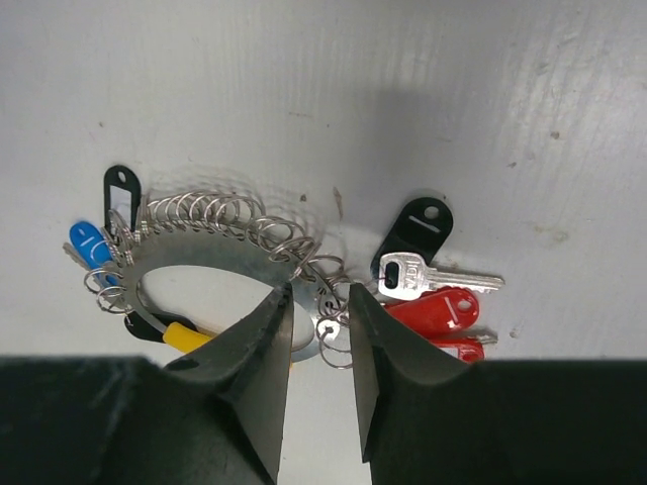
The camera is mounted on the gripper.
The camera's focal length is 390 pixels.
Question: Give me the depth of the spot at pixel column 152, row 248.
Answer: 21.3cm from the camera.

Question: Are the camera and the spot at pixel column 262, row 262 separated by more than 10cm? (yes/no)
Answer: Yes.

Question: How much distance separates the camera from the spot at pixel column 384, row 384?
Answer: Approximately 6.7cm.

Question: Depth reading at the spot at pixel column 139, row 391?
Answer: Maybe 3.3cm.

